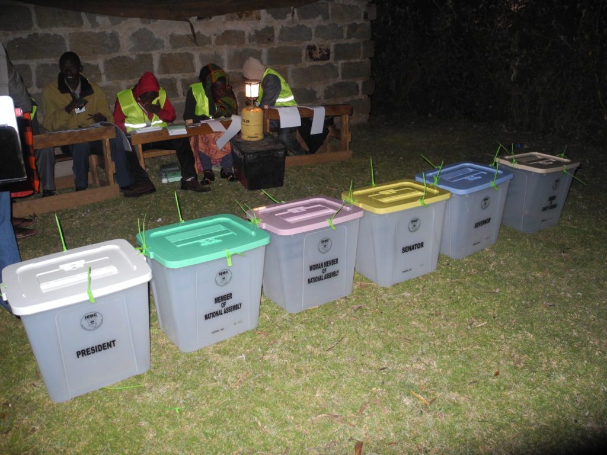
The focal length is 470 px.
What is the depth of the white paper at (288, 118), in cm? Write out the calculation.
Opposite edges: (279, 117), (300, 117)
True size ≈ 25.9 cm
Size in the image = 300 − 279 = 21 px
Depth = focal length × true size ÷ size in the image = 470 × 25.9 ÷ 21 = 579.7 cm
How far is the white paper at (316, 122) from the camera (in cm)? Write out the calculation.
Opposite edges: (314, 106), (314, 134)
True size ≈ 34.7 cm
Size in the image = 134 − 106 = 28 px
Depth = focal length × true size ÷ size in the image = 470 × 34.7 ÷ 28 = 582.5 cm
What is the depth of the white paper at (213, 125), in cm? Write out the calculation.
Opposite edges: (201, 123), (225, 128)
True size ≈ 27.6 cm
Size in the image = √((225 − 201)² + (128 − 123)²) = 25 px
Depth = focal length × true size ÷ size in the image = 470 × 27.6 ÷ 25 = 518.9 cm
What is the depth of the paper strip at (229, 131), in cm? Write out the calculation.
Opposite edges: (240, 116), (219, 149)
True size ≈ 44.9 cm
Size in the image = √((240 − 219)² + (149 − 116)²) = 39 px
Depth = focal length × true size ÷ size in the image = 470 × 44.9 ÷ 39 = 541.1 cm
